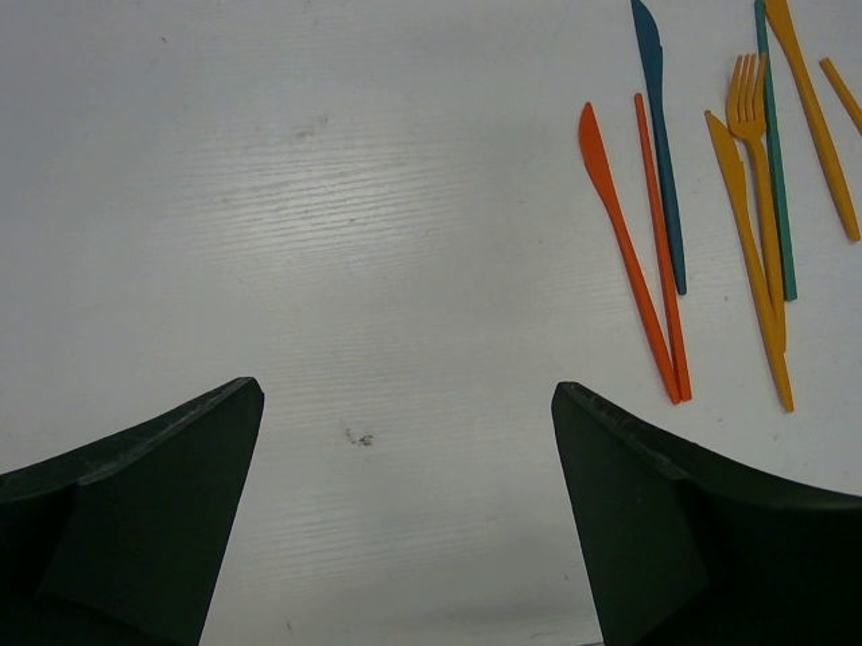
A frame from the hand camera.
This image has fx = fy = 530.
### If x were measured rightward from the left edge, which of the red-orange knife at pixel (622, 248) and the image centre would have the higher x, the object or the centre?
the object

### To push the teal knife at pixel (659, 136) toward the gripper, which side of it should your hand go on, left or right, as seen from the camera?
right

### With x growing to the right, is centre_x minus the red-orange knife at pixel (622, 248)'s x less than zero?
yes

